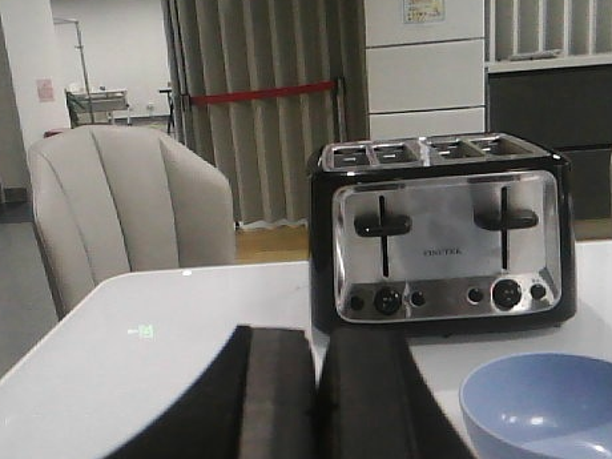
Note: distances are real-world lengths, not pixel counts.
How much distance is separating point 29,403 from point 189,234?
129.2cm

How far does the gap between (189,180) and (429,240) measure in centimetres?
131.9

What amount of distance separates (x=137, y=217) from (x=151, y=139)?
0.755 ft

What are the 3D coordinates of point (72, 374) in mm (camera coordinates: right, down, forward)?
(-229, 142, 649)

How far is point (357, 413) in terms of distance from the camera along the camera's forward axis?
89mm

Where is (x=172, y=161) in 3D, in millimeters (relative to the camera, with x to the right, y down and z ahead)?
(-377, -192, 1851)

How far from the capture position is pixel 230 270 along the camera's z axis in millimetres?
939

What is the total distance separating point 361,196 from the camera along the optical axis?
2.041 feet

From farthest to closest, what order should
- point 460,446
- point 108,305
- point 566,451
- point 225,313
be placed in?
point 108,305 → point 225,313 → point 566,451 → point 460,446

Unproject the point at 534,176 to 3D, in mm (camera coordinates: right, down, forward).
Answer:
(214, -50, 609)

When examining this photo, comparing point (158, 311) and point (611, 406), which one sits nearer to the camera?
point (611, 406)

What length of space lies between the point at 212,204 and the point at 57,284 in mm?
498

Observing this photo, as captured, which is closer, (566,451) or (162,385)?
(566,451)

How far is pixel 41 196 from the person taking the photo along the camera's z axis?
1522 mm

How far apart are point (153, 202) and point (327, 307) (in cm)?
124.9

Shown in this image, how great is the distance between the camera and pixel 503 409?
46.8 cm

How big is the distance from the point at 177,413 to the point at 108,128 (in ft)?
5.85

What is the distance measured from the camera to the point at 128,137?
179.6 cm

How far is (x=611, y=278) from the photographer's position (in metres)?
0.78

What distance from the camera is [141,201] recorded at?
178.4 centimetres

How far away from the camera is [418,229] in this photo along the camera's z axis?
24.71 inches

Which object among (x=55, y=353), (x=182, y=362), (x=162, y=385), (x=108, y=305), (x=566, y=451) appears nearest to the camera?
(x=566, y=451)
